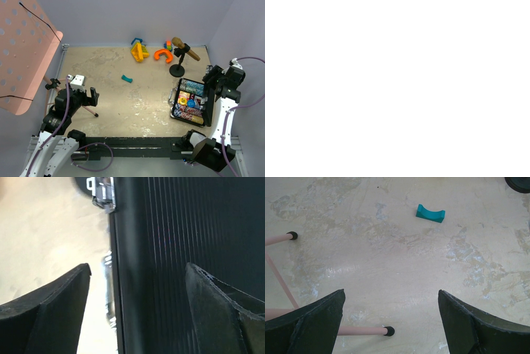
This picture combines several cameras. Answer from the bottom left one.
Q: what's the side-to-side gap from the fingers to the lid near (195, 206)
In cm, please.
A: right 5.1 centimeters
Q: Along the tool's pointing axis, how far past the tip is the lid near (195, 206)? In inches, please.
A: 2.9 inches
